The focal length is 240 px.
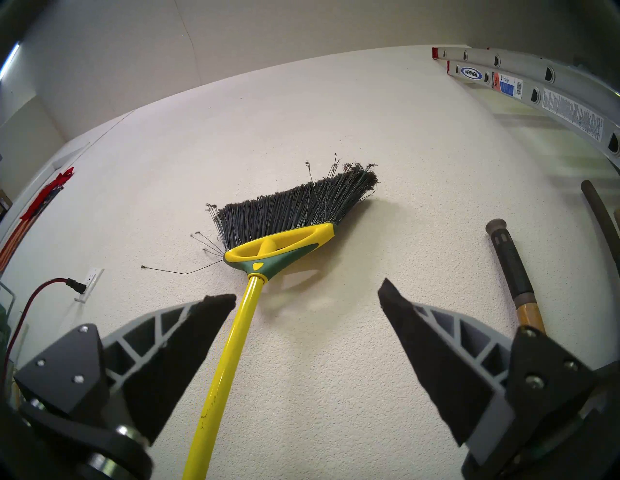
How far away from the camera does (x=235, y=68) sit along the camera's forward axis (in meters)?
1.881

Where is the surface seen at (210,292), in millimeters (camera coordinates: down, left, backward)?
(122, 204, -489)

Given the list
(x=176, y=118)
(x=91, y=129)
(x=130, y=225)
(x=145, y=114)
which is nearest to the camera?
(x=130, y=225)

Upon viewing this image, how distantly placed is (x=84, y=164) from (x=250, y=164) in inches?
63.01

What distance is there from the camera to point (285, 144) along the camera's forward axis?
0.854 meters

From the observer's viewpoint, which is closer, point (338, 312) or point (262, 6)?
point (338, 312)

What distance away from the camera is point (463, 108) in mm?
788

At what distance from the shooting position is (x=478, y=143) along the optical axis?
63.1 centimetres

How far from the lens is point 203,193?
75.2 centimetres

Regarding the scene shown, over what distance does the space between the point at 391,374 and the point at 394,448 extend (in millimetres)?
101

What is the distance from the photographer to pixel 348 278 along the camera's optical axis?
0.445 m

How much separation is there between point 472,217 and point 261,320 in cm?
48.0

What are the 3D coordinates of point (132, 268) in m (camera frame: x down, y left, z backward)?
(0.090, 0.474, -0.593)

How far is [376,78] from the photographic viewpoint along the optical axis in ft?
3.799

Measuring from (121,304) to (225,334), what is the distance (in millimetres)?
319

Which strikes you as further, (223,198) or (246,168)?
(246,168)

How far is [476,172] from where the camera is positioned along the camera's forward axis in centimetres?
55.7
